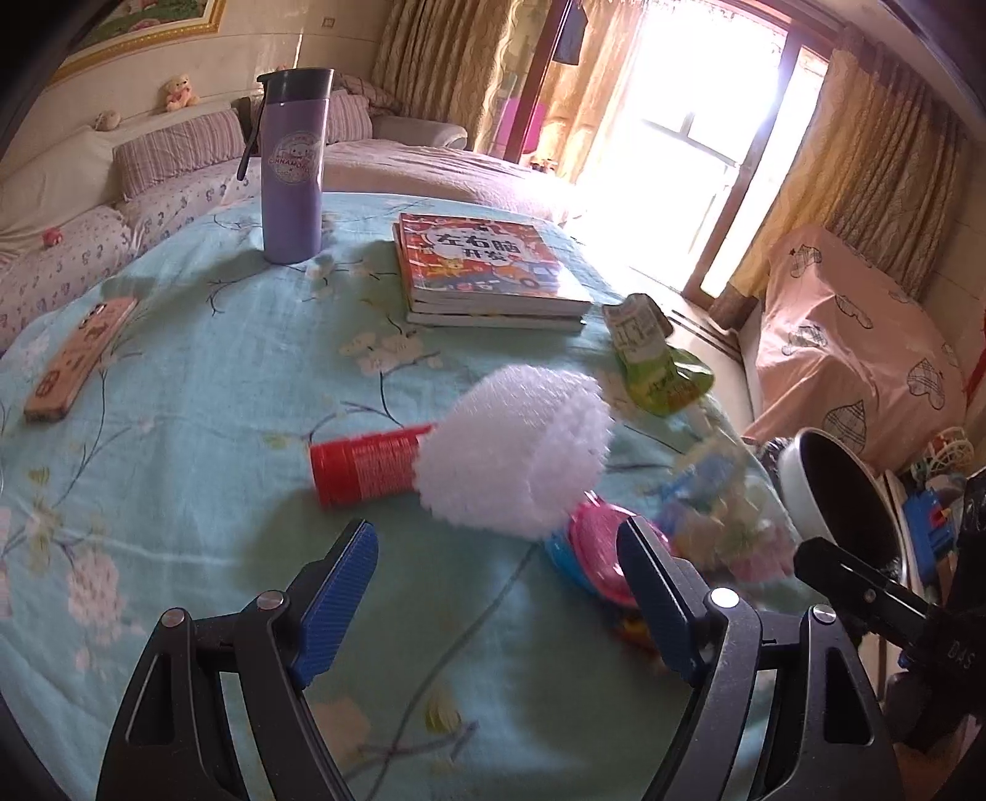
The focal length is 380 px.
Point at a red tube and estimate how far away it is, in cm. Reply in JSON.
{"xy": [374, 466], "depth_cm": 15.9}
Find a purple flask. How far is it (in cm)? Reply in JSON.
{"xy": [296, 231], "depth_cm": 28.4}
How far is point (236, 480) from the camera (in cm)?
15.6
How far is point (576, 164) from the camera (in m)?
2.735
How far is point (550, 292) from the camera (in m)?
0.304
